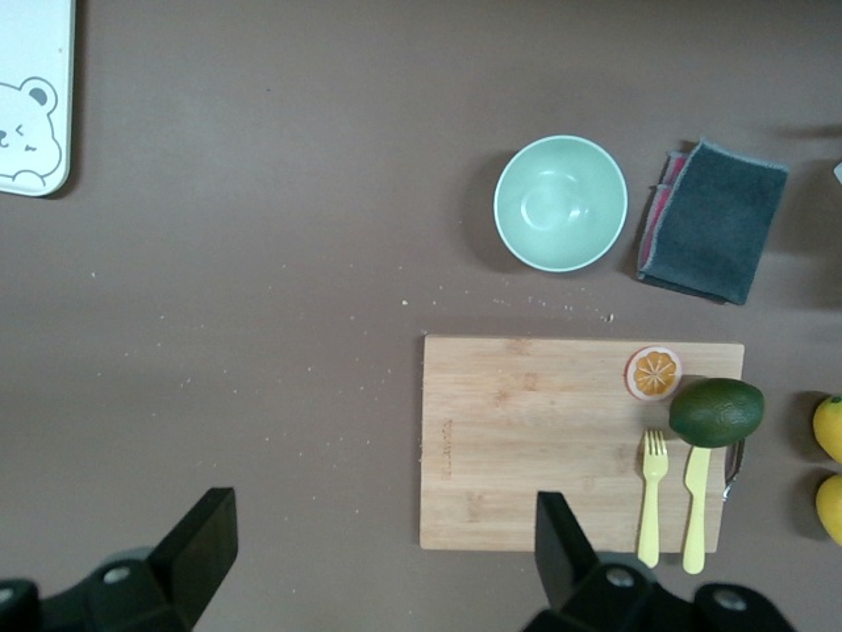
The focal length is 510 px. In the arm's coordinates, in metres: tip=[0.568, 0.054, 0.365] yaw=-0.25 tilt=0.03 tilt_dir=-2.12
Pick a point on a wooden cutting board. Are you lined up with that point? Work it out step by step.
Wooden cutting board: at (524, 415)
Where the gripper would land: (413, 325)
Error right in the picture: about 0.114 m
Error up in the picture: about -0.095 m
Picture right, in the arm's axes = (cos(yaw), sin(yaw)) = (cos(-0.25), sin(-0.25)) = (0.969, -0.247)
Picture up, in the arm's axes = (-sin(yaw), cos(yaw)) = (0.247, 0.969)
Move = error right * picture right + error up * picture up = 0.114 * (0.969, -0.247) + (-0.095) * (0.247, 0.969) = (0.087, -0.120) m
New position = tip + move = (0.568, 0.054) + (0.087, -0.120) = (0.655, -0.066) m
Length of the move = sqrt(0.087^2 + (-0.120)^2) = 0.148 m
Lined up (within 0.02 m)? 0.148 >= 0.02, so no
